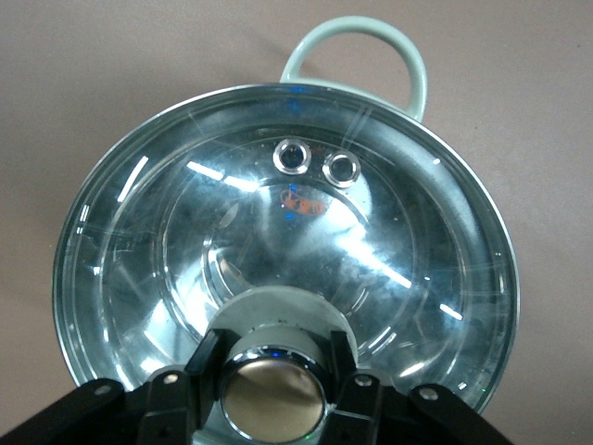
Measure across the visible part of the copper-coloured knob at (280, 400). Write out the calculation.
Physical size ≈ 3.9 cm
Edges: (220, 400), (323, 400)
Apparent size = 323 - 220 = 103 px
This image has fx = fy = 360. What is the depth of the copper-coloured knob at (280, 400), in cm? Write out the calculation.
Distance = focal length · physical size / apparent size = 360 · 3.9 / 103 = 13.6 cm
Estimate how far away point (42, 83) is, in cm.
28.9
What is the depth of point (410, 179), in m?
0.174
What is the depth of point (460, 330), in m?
0.189
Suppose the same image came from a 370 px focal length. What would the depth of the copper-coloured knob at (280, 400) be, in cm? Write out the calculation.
Distance = focal length · physical size / apparent size = 370 · 3.9 / 103 = 14.0 cm
